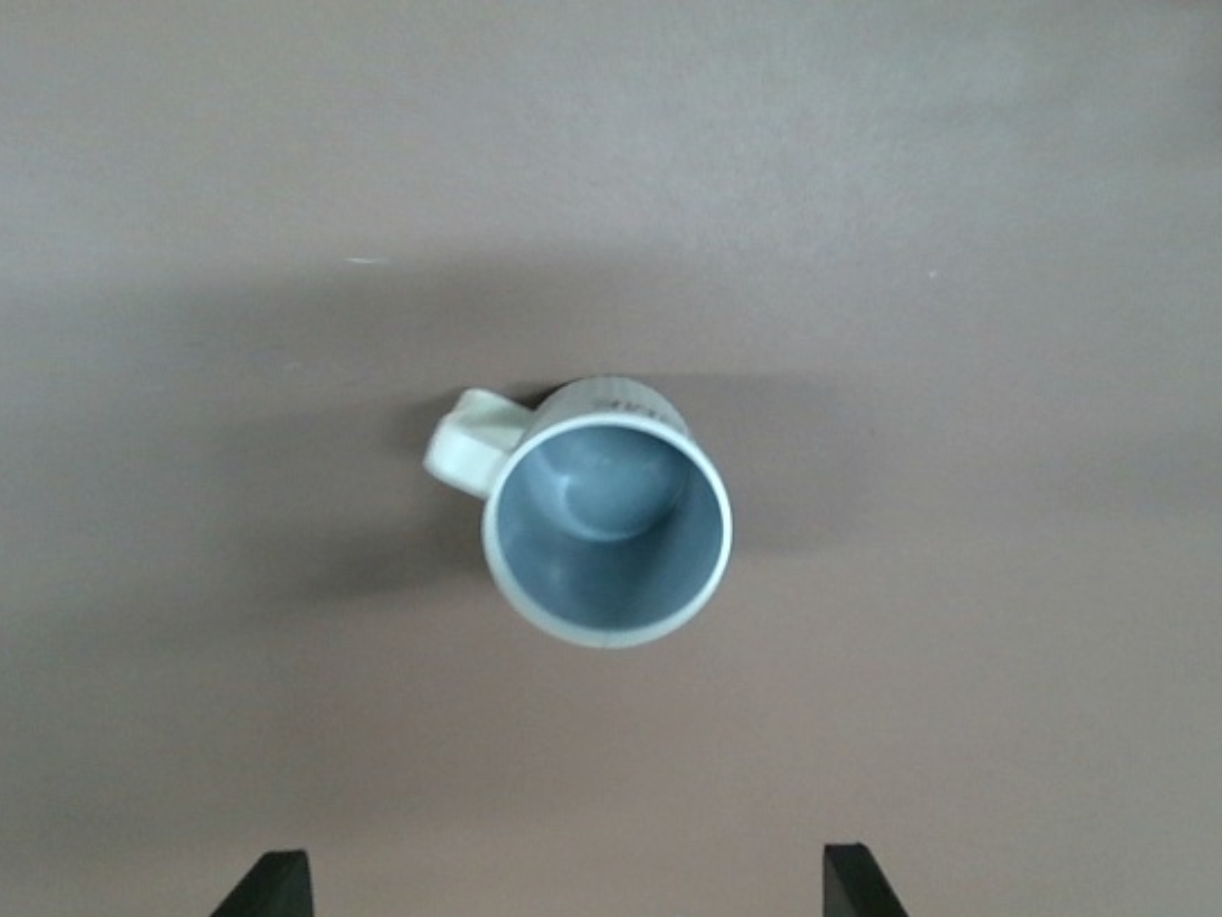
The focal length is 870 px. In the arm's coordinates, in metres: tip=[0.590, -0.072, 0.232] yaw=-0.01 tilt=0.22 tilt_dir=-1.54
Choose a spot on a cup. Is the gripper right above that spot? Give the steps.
Cup: pixel (605, 500)
Where the gripper would land: (592, 502)
Gap right in the picture ≈ 0.006 m
Gap up in the picture ≈ 0.001 m
Picture right, in the arm's axes = (cos(yaw), sin(yaw)) = (cos(-0.01), sin(-0.01)) = (1.000, -0.010)
Picture up, in the arm's axes = (-sin(yaw), cos(yaw)) = (0.010, 1.000)
Move = gap right · picture right + gap up · picture up = 0.006 · (1.000, -0.010) + 0.001 · (0.010, 1.000) = (0.006, 0.001) m
Goal = tip + move = (0.590, -0.072) + (0.006, 0.001) = (0.596, -0.071) m
Distance to move = √(0.006² + 0.001²) = 0.006 m
Lined up (within 0.02 m)? 0.006 < 0.02, so yes
